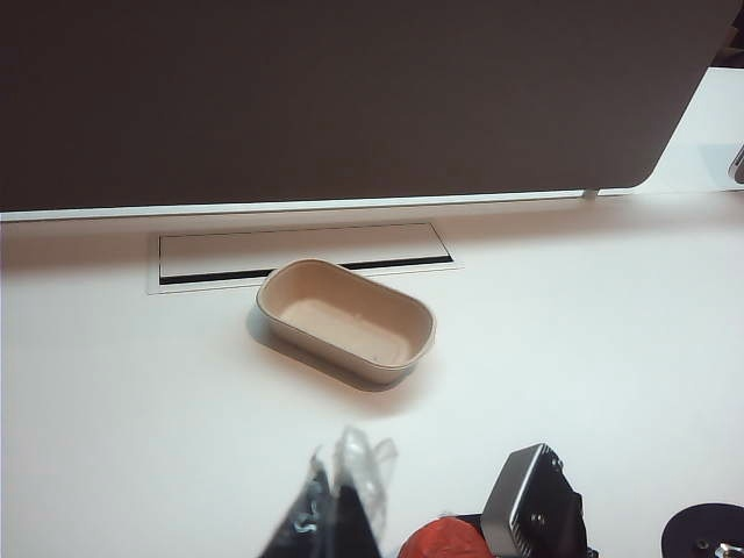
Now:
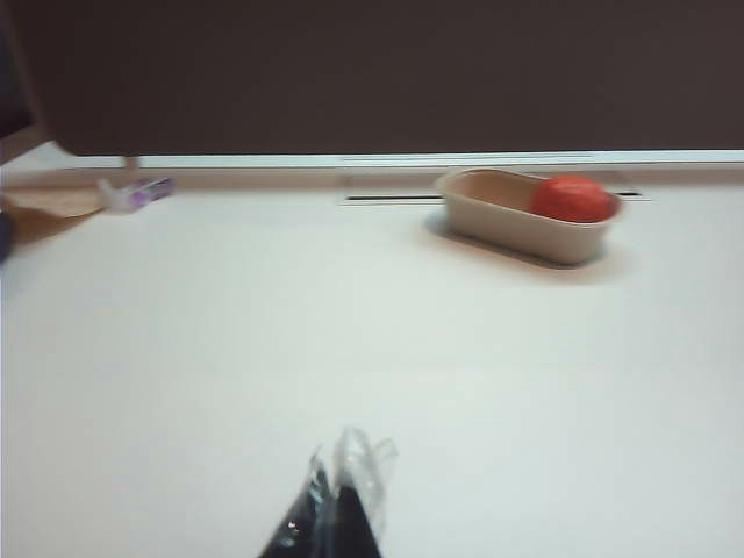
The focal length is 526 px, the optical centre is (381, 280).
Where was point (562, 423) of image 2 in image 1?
out of view
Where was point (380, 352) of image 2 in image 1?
out of view
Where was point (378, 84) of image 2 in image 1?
[184, 140]
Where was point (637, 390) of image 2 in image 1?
out of view
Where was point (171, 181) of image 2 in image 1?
out of view
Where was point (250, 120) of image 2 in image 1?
[23, 176]
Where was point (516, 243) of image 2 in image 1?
[337, 362]
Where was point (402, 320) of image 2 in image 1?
[225, 501]
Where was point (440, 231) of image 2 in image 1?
[262, 337]
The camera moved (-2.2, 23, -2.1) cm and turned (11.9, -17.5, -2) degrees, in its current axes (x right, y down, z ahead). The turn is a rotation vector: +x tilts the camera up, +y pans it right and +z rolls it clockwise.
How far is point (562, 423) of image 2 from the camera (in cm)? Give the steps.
Same point in image 1: out of view, so can't triangulate
Depth ≈ 32.1 cm
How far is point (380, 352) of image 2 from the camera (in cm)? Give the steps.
Same point in image 1: out of view, so can't triangulate
Depth ≈ 38.4 cm
